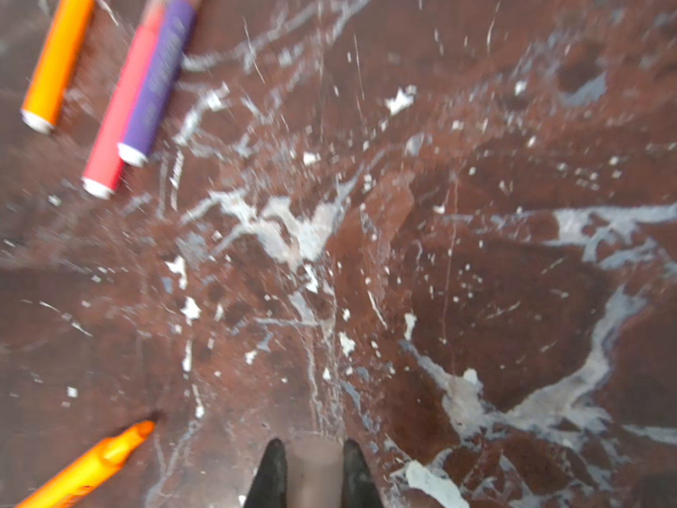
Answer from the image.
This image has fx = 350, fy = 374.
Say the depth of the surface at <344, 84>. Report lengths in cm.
18.3 centimetres

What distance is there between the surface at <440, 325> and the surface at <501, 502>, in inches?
2.4 inches

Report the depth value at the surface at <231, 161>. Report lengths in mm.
188 millimetres

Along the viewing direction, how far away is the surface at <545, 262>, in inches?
5.8 inches

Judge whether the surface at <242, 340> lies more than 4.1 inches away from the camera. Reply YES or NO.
YES

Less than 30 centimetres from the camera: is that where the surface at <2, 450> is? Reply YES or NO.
YES

